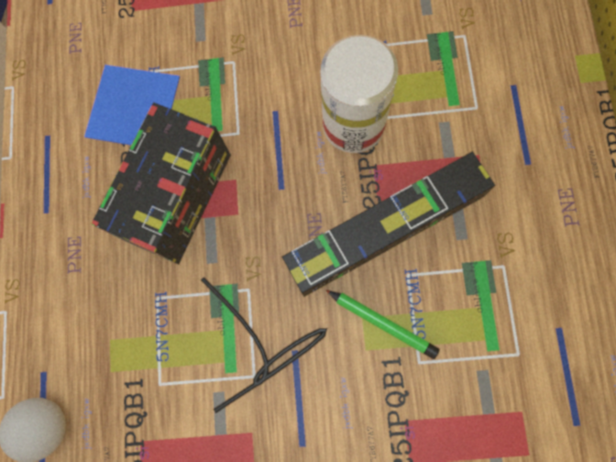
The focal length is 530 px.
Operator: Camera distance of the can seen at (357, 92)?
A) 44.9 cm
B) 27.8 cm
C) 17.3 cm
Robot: A
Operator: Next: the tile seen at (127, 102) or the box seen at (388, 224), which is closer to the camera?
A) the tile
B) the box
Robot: B
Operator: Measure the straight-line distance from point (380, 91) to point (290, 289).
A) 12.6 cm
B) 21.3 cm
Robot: B
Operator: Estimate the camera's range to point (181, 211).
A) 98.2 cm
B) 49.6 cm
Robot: B
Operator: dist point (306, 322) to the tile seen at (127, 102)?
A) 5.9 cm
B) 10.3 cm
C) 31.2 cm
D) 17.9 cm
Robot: C
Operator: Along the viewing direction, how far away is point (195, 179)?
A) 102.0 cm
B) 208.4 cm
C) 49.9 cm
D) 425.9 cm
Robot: C
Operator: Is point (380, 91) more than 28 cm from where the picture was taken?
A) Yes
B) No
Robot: A
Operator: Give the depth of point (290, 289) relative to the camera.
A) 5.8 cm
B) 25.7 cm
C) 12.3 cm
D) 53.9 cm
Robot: D
